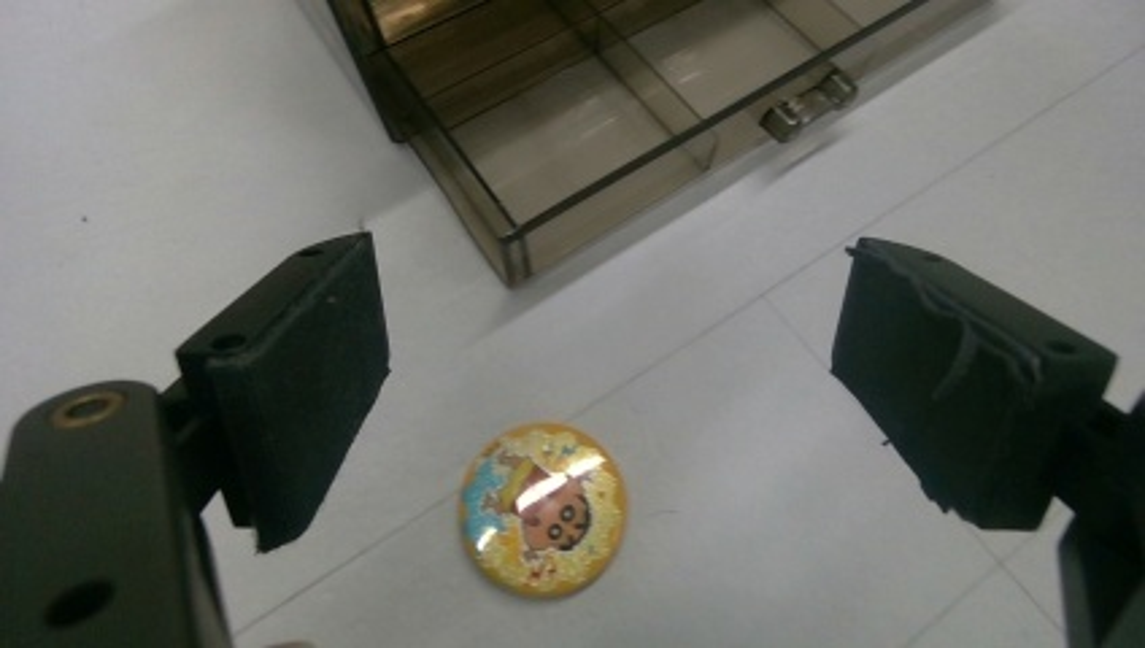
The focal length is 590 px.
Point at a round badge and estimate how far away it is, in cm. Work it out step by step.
Location: (541, 492)
Edges: (542, 425), (542, 595)
Size in pixels = 595 - 425 = 170 px
True size ≈ 4.3 cm
Distance from the camera = focal length × true size / size in pixels = 590 × 4.3 / 170 = 14.9 cm
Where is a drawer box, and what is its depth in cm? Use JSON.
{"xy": [571, 103], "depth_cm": 21.3}
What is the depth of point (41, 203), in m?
0.199
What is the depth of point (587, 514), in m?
0.151
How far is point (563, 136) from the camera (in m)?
0.207
